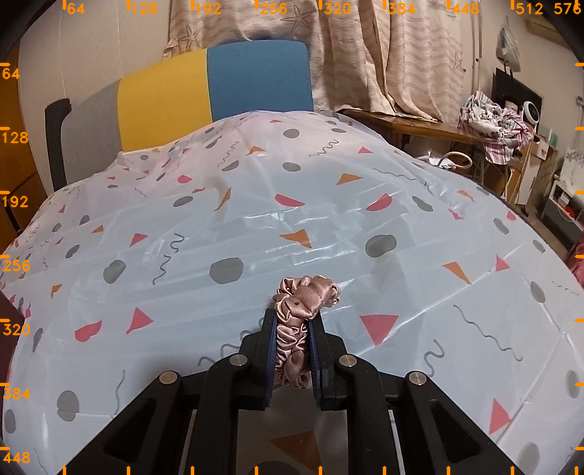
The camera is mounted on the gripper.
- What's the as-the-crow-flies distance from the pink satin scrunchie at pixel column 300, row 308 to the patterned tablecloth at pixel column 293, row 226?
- My estimate is 13.6 cm.
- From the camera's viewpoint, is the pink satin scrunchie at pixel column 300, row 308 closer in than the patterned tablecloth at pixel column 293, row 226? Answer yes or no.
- Yes
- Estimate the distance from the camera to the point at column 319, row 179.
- It's 30.9 cm away.
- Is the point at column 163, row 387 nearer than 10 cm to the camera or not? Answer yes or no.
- Yes
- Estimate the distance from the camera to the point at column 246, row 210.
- Close to 25.3 cm.
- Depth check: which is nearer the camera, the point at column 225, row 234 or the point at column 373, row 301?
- Looks like the point at column 373, row 301.
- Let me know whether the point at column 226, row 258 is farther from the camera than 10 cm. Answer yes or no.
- Yes
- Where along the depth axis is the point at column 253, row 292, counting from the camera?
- About 17.4 cm.
